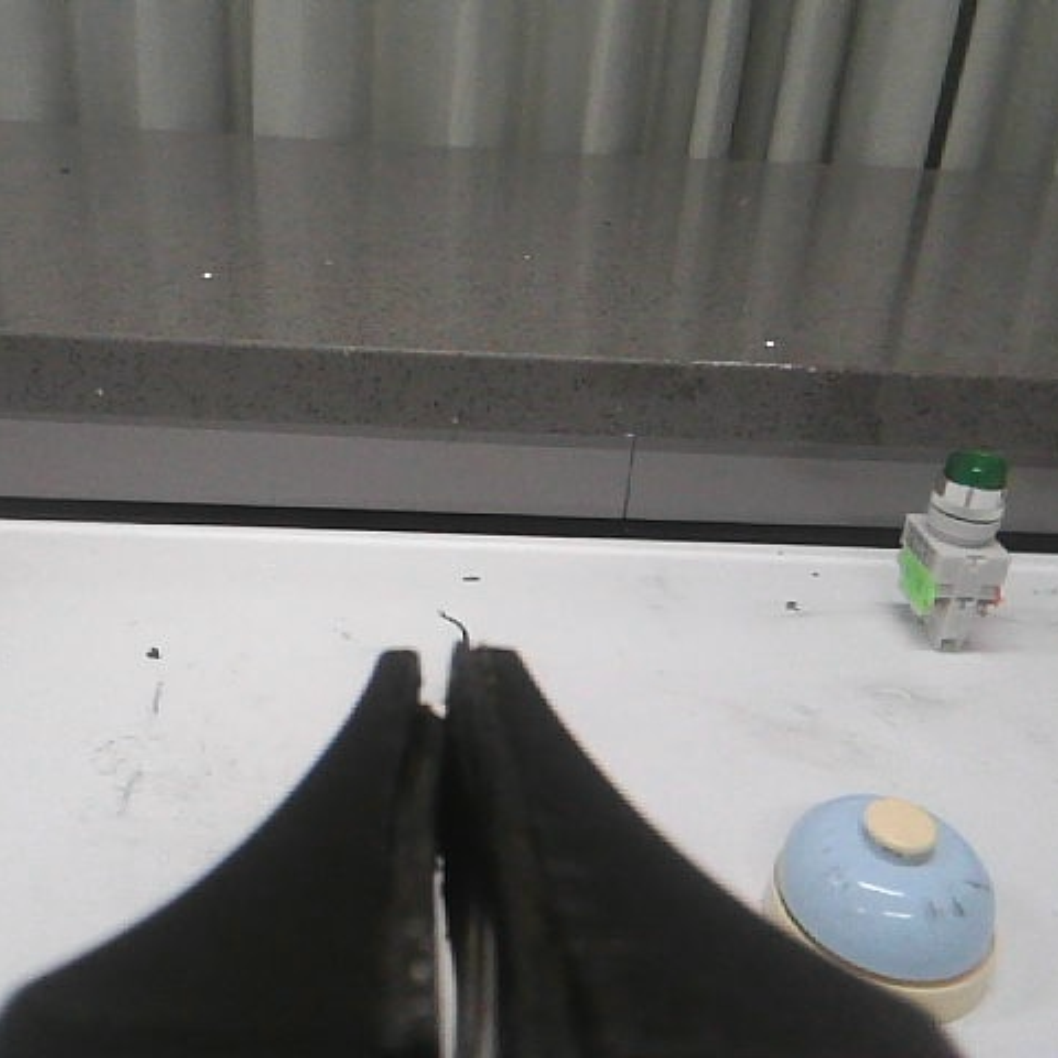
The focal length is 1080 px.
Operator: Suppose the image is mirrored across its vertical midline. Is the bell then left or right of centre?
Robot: left
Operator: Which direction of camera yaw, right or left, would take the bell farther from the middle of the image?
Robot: left
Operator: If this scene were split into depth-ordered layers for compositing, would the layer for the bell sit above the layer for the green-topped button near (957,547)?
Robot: yes
